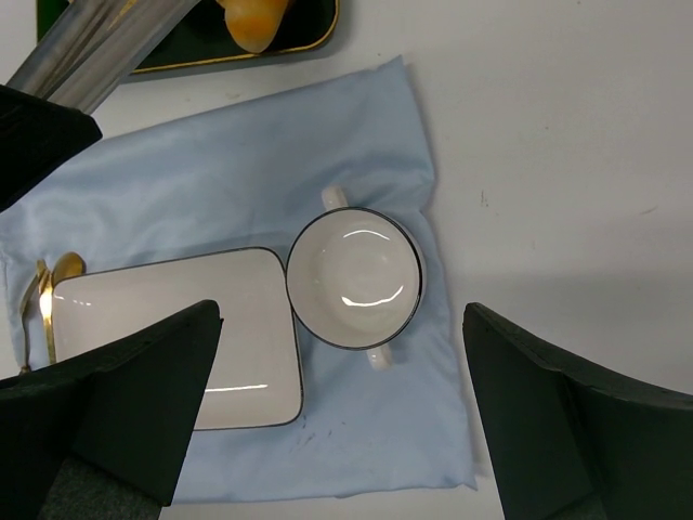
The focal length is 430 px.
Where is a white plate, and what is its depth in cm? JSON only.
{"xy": [253, 387], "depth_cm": 37.0}
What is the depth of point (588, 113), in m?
0.329
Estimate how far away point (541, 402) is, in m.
0.087
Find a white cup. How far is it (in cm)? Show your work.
Pixel: (354, 265)
Endpoints: (322, 339), (390, 218)
Span in pixels = √((390 - 322)² + (339 - 218)²) = 139 px
Physical span ≈ 10.6 cm
Depth = focal length × physical span / span in pixels = 430 × 10.6 / 139 = 32.8 cm
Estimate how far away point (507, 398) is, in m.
0.106
